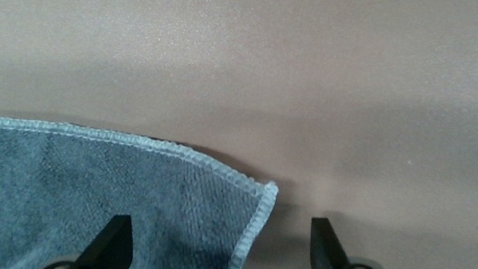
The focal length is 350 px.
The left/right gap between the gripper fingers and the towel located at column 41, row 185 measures 0.094 meters left.
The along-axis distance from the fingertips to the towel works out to 0.015 meters.
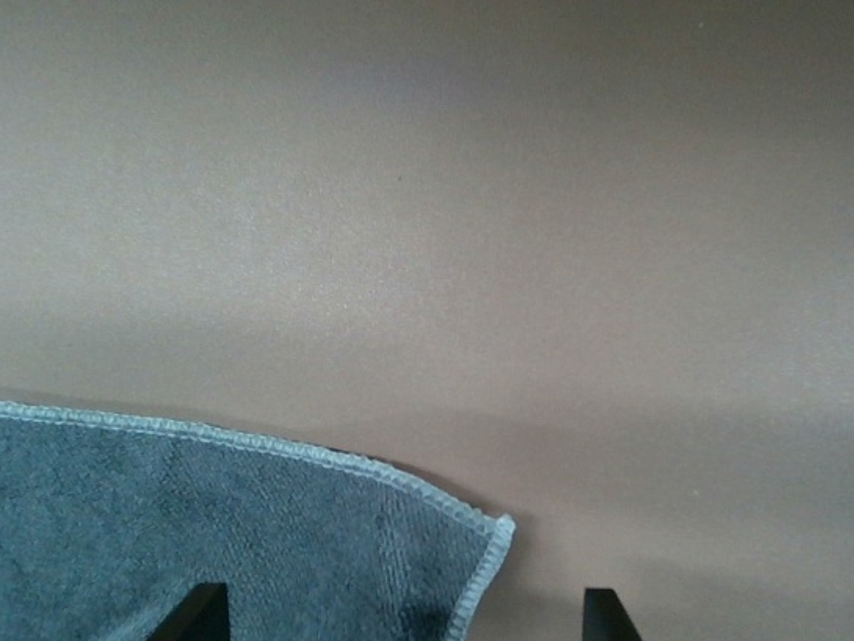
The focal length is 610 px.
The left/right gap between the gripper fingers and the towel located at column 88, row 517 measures 0.117 meters left.
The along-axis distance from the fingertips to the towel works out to 0.050 meters.
